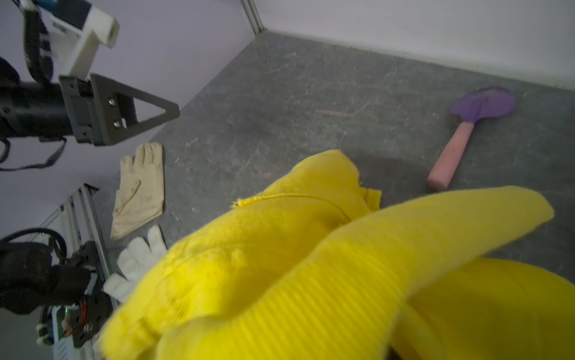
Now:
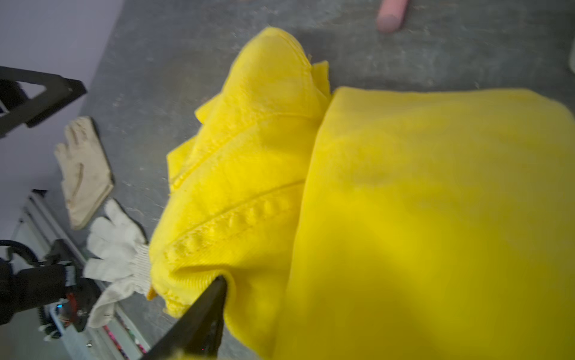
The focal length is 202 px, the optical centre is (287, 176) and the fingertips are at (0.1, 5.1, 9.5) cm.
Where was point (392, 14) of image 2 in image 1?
[440, 181]
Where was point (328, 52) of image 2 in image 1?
[382, 182]
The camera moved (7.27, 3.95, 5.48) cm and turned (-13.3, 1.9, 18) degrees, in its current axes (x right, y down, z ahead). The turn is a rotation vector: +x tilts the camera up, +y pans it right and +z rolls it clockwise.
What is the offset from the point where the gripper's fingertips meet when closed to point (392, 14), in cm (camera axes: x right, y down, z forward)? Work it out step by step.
Same point in image 1: (440, 181)
Lens distortion: small, but non-square pixels can throw off triangulation
Estimated depth ≈ 21.6 cm
Right of the camera ≈ 11.3 cm
Down from the camera ≈ -16.2 cm
From the fingertips = (right, down, depth) - fingertips = (11.3, -16.2, 21.6) - (0.1, 5.1, 9.5) = (11.2, -21.3, 12.1) cm
If I closed now, would that point be between the fingertips? no
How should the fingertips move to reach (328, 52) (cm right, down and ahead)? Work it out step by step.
Same point in image 1: (382, 182)
Lens distortion: small, but non-square pixels can throw off triangulation
Estimated depth ≈ 26.0 cm
Right of the camera ≈ 5.3 cm
Down from the camera ≈ -14.9 cm
From the fingertips = (right, down, depth) - fingertips = (5.3, -14.9, 26.0) - (0.1, 5.1, 9.5) = (5.2, -20.0, 16.5) cm
If I closed now, would that point be between the fingertips? no
